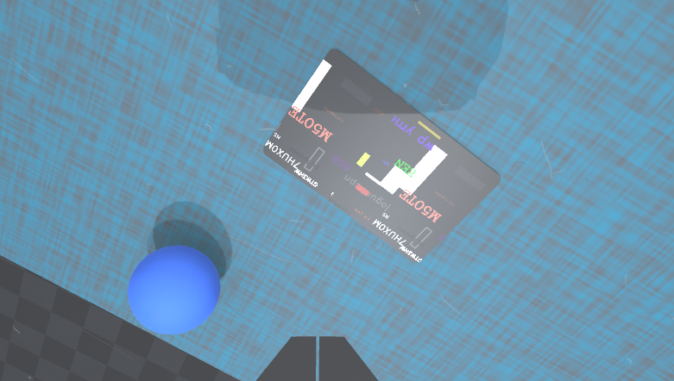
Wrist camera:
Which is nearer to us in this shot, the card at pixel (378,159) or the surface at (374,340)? The card at pixel (378,159).
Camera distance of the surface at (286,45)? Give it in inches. 6.8 inches.
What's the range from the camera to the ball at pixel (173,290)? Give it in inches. 7.3 inches.
